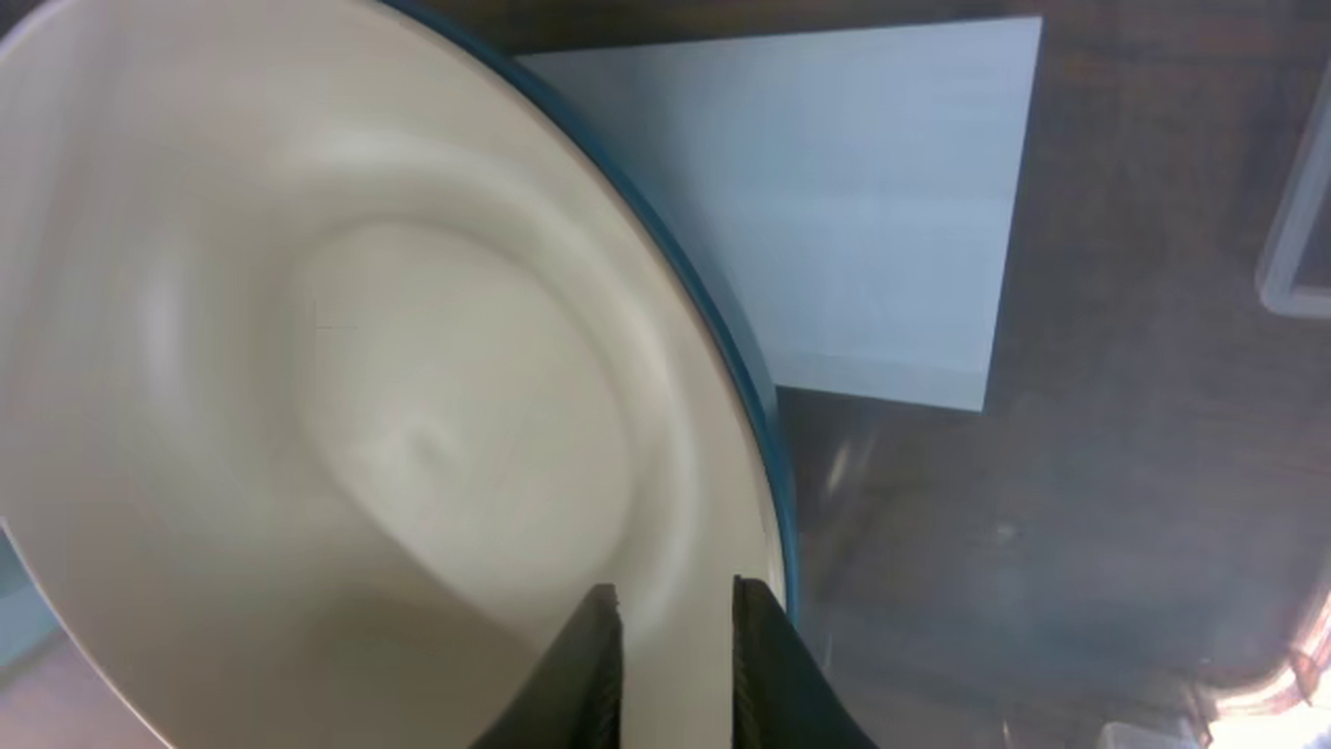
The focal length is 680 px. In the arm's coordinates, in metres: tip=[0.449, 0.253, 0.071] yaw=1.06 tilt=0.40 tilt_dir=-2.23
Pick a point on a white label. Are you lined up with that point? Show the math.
White label: at (874, 209)
Where the gripper would land: (782, 418)
Error right in the picture ≈ 0.015 m
Error up in the picture ≈ 0.049 m
Picture right, in the arm's axes = (cos(yaw), sin(yaw)) = (cos(1.06), sin(1.06)) = (0.489, 0.872)
Picture up, in the arm's axes = (-sin(yaw), cos(yaw)) = (-0.872, 0.489)
Move = error right * picture right + error up * picture up = 0.015 * (0.489, 0.872) + 0.049 * (-0.872, 0.489) = (-0.035, 0.037) m
New position = tip + move = (0.449, 0.253) + (-0.035, 0.037) = (0.414, 0.290) m
Distance to move = sqrt((-0.035)^2 + 0.037^2) = 0.051 m
Lined up (within 0.02 m)? 0.051 >= 0.02, so no
